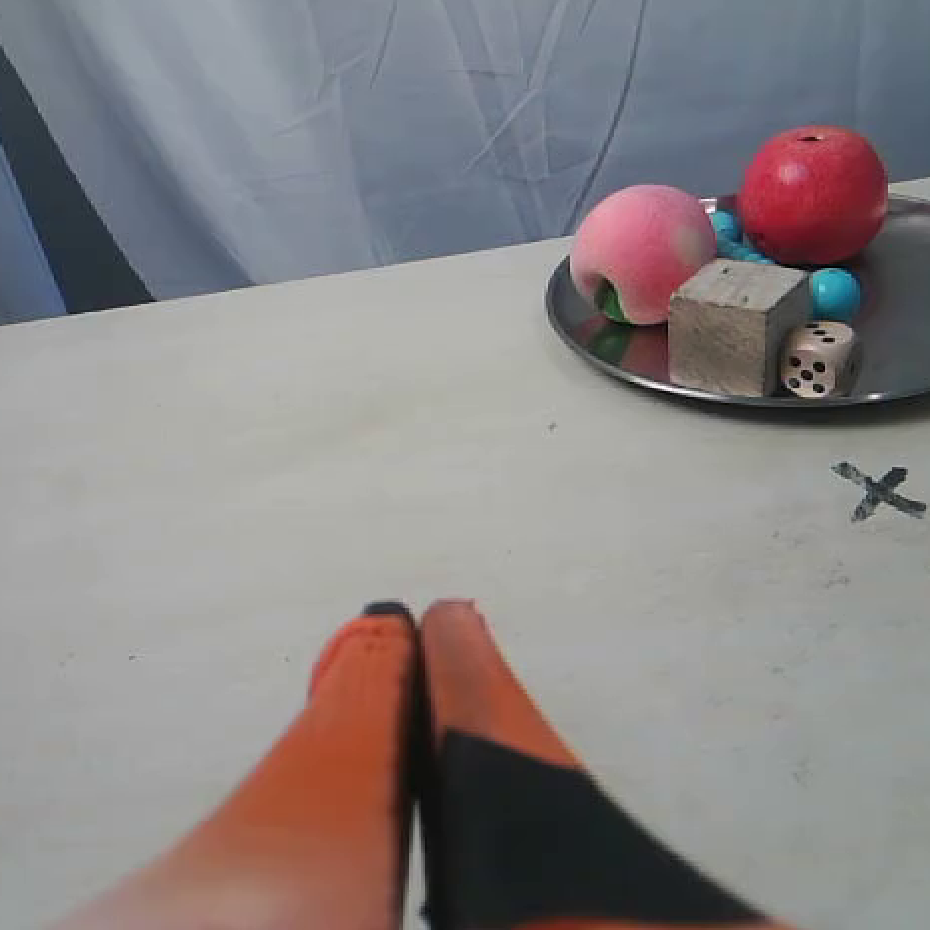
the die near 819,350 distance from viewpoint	0.454 meters.
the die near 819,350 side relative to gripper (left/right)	Right.
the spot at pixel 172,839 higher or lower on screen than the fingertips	Lower.
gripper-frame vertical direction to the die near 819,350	Down.
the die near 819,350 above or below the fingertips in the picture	Above.
